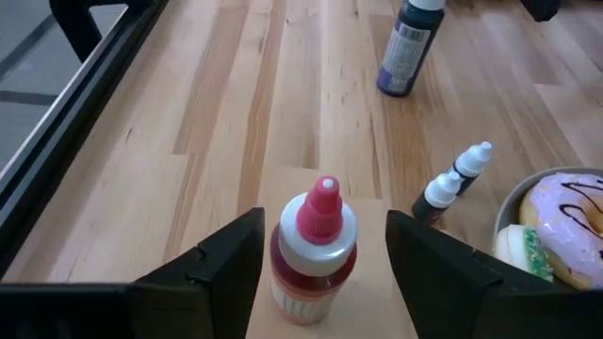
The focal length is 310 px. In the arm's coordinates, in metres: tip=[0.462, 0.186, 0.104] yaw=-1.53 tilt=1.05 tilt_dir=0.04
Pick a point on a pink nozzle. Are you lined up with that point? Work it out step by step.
Pink nozzle: at (320, 217)
Going straight down, the gripper lands at: (332, 225)
Error right in the picture: about -0.004 m
Error up in the picture: about -0.003 m
Picture right, in the arm's axes = (cos(yaw), sin(yaw)) = (cos(-1.53), sin(-1.53)) = (0.041, -0.999)
Picture up, in the arm's axes = (-sin(yaw), cos(yaw)) = (0.999, 0.041)
Move = error right * picture right + error up * picture up = -0.004 * (0.041, -0.999) + (-0.003) * (0.999, 0.041) = (-0.003, 0.004) m
New position = tip + move = (0.462, 0.186) + (-0.003, 0.004) = (0.459, 0.190) m
Distance to move = sqrt((-0.003)^2 + 0.004^2) = 0.005 m
Lined up (within 0.02 m)? 0.005 < 0.02, so yes
